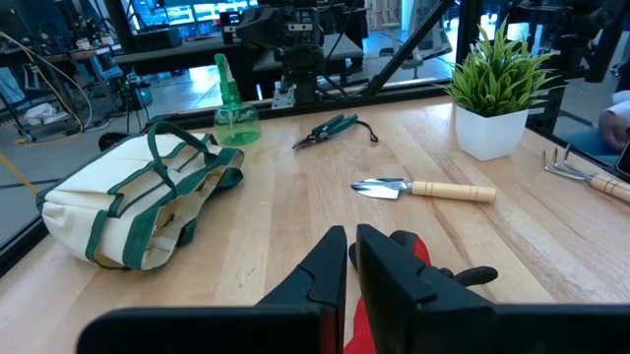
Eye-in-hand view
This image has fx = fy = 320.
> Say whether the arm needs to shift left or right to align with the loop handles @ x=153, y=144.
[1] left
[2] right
[1]
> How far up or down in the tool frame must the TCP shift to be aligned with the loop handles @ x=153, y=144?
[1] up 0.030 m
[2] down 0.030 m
[2]
